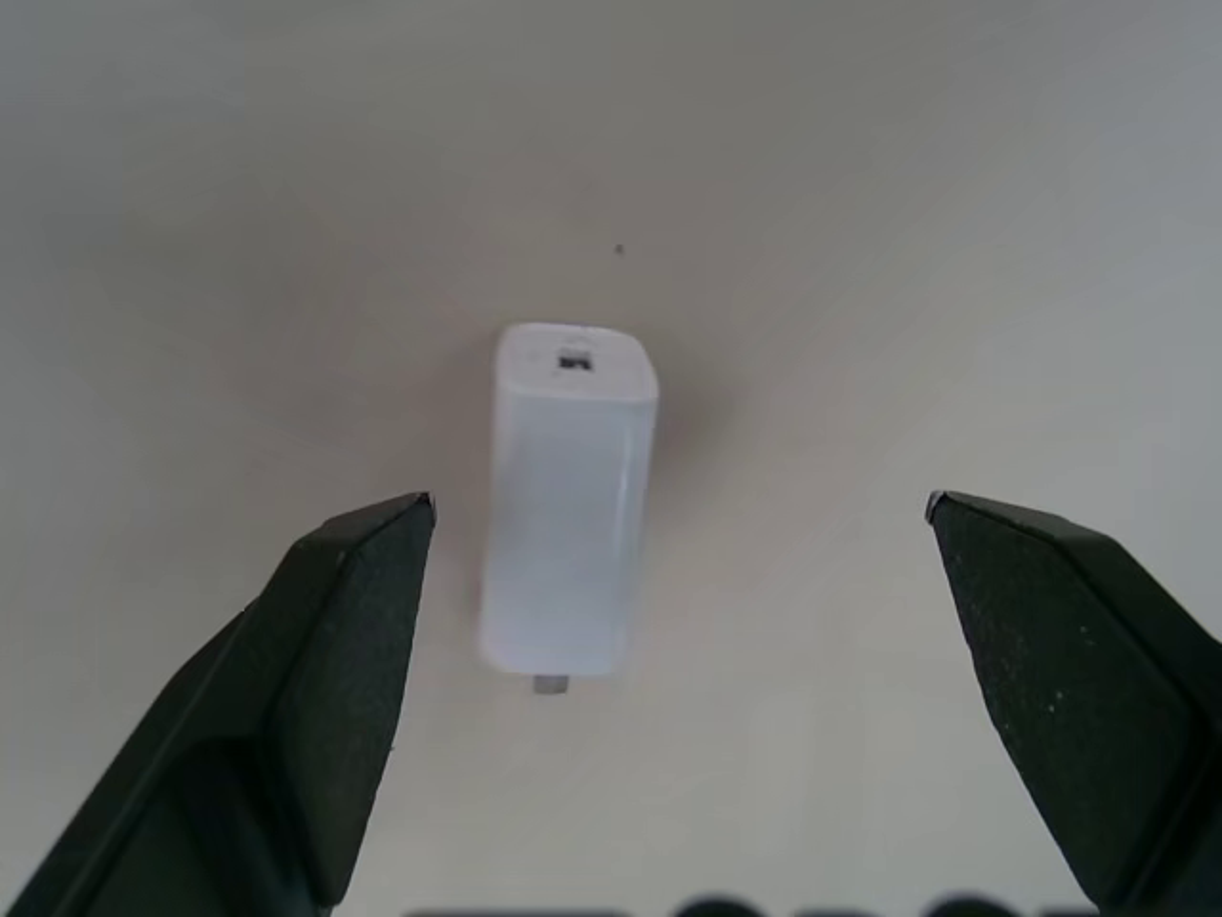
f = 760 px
Would you mind estimating how wide the white charger is in cm?

That'd be about 2.2 cm.

How far away does the white charger sit from the point where this was shot in cm?

Estimated at 10.8 cm.

Please, the length of the white charger in cm?

It comes to about 6.4 cm.

